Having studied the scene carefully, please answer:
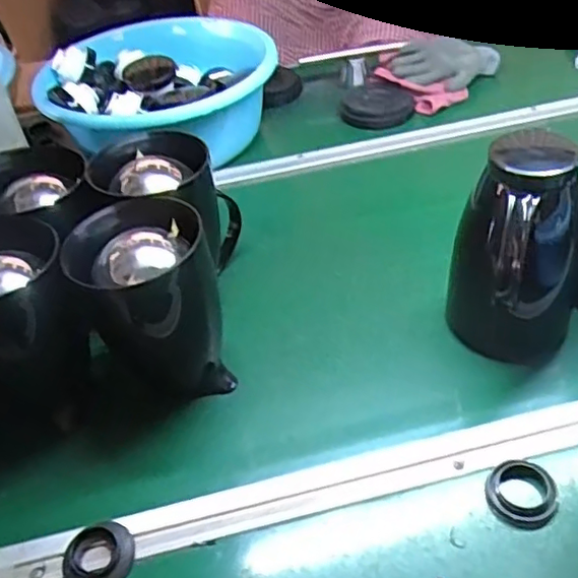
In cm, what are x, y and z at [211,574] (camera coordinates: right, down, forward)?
(-6.3, 23.2, 52.9)

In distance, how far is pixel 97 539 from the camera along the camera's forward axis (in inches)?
21.32

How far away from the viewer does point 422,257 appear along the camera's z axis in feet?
2.64

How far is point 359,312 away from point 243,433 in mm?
210

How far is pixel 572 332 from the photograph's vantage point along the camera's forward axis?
67.0 centimetres

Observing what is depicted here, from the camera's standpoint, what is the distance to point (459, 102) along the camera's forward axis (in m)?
1.02

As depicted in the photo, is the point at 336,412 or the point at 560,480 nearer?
the point at 560,480

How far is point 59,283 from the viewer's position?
1.903 feet

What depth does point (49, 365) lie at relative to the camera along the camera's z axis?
2.066ft

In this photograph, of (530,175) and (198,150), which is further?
(198,150)

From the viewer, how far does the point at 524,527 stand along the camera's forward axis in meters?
0.54

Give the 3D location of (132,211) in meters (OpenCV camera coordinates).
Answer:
(-0.143, -0.071, 0.594)

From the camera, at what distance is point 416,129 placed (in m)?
1.03

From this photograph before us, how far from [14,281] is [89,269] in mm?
78

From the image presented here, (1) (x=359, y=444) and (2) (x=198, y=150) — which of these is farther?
(2) (x=198, y=150)

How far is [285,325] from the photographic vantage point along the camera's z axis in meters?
0.73

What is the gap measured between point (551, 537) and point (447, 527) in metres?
0.08

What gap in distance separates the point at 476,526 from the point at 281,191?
534 millimetres

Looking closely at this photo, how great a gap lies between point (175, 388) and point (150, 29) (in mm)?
672

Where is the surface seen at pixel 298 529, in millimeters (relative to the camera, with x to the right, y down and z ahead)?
(8, 205, 553)

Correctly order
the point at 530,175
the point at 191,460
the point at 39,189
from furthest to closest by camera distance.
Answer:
the point at 39,189 > the point at 191,460 > the point at 530,175

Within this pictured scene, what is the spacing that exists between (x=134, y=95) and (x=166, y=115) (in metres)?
0.07

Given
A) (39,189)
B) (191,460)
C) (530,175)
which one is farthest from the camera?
(39,189)
